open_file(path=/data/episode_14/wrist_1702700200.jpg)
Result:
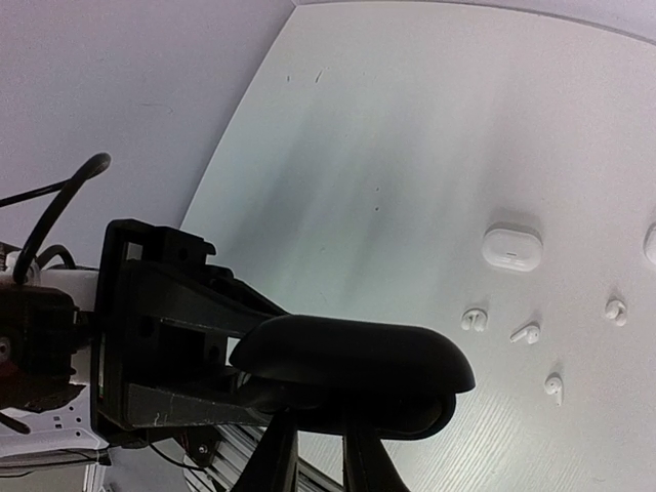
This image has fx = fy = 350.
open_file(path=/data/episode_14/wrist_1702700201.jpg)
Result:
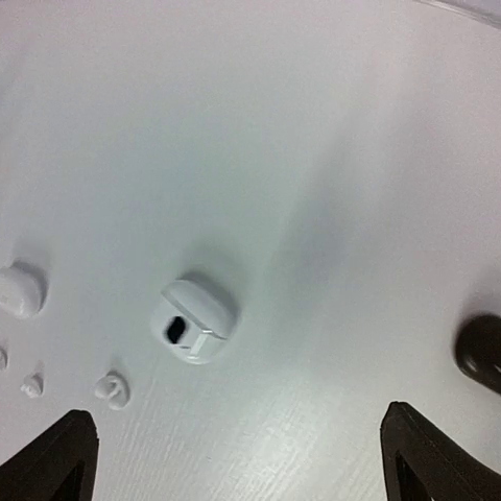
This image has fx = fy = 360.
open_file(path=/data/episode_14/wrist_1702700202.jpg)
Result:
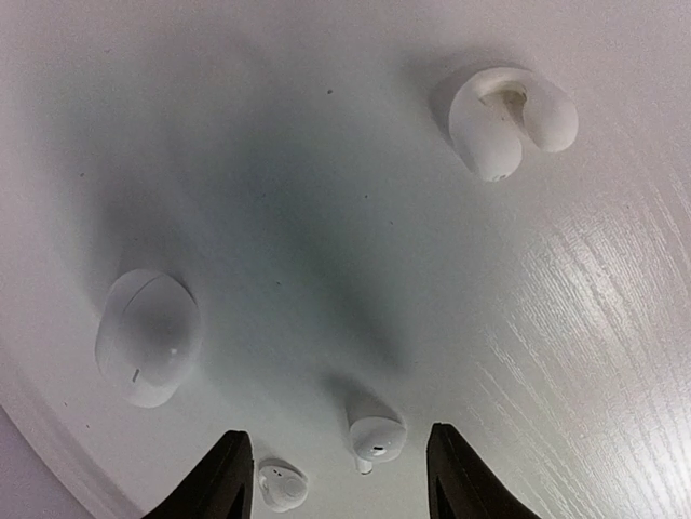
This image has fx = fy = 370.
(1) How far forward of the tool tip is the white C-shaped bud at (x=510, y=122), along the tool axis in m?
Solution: 0.012 m in the pointing direction.
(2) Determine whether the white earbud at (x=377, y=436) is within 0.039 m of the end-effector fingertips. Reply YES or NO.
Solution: YES
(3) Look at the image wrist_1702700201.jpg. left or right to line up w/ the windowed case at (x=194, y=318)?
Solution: Left!
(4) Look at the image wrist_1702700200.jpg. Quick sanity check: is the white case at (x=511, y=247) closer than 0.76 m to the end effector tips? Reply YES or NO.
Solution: YES
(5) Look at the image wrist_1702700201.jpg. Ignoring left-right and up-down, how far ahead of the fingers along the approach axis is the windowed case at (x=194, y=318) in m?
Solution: Approx. 0.117 m.
